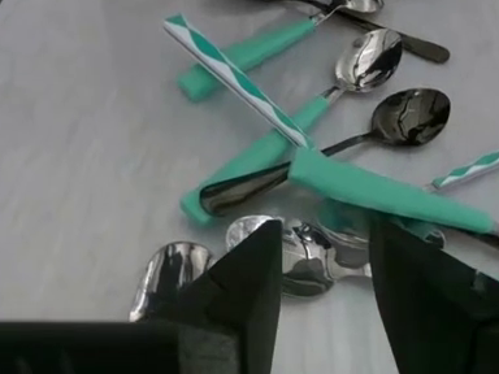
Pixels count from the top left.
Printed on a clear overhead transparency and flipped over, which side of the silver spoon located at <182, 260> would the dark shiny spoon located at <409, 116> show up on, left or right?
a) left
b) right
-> a) left
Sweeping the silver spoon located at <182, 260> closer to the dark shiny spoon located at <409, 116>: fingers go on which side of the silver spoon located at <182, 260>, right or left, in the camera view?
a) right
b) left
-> b) left
